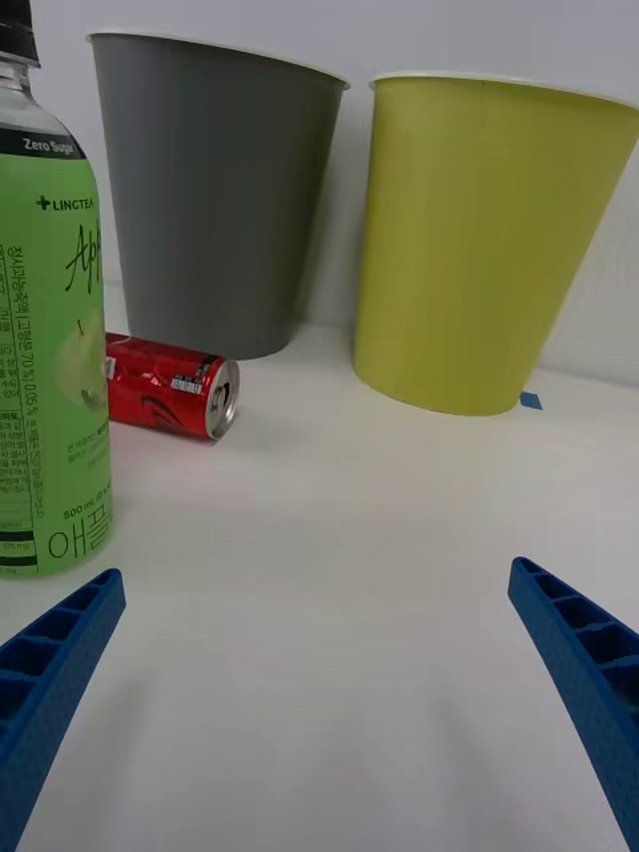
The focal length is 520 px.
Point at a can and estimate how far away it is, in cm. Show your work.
Pixel: (140, 382)
Edge pixels: (160, 428), (176, 347)
Apparent size = √((176 − 160)² + (428 − 347)²) = 83 px
Real size ≈ 5.2 cm
Distance = focal length × real size ÷ apparent size = 520 × 5.2 ÷ 83 = 32.6 cm
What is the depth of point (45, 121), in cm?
16.2
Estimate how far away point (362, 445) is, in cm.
36.3
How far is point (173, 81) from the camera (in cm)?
34.1
